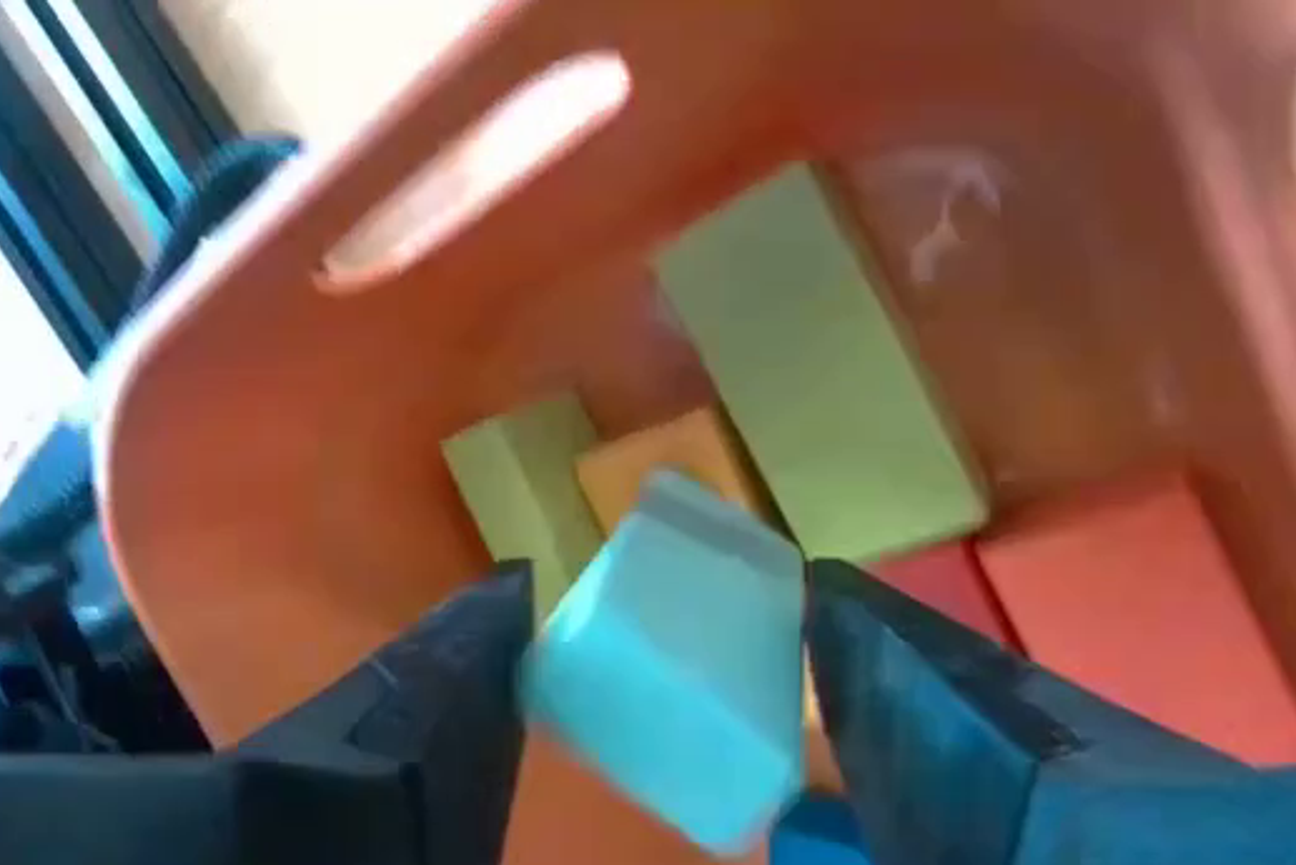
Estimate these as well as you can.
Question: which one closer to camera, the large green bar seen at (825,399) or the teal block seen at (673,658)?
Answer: the teal block

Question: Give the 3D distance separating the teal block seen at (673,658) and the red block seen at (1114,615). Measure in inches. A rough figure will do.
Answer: 3 inches

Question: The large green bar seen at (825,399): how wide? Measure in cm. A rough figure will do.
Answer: 3 centimetres

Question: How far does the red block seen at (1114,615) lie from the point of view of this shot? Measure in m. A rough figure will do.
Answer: 0.12 metres

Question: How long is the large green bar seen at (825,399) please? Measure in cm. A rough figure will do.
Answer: 6 centimetres

